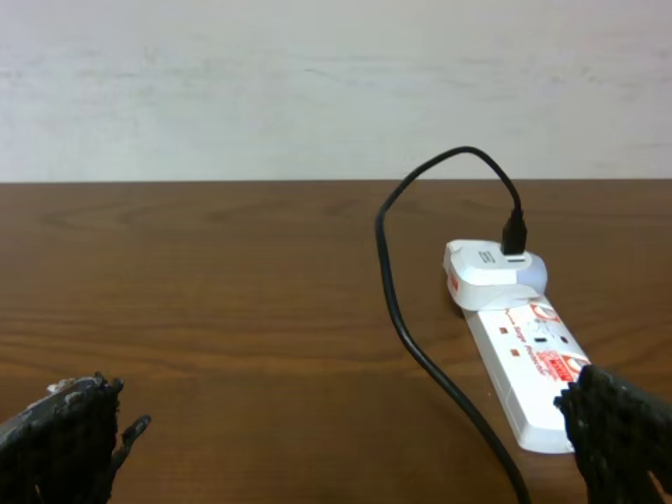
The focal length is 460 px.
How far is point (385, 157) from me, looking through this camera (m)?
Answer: Approximately 0.609 metres.
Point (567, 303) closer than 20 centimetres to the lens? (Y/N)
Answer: N.
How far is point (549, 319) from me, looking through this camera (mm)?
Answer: Approximately 337 millimetres.
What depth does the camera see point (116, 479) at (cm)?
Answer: Approximately 25.5 centimetres.
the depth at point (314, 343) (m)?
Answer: Approximately 0.350 metres.
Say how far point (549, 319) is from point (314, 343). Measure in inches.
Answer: Approximately 7.0 inches.
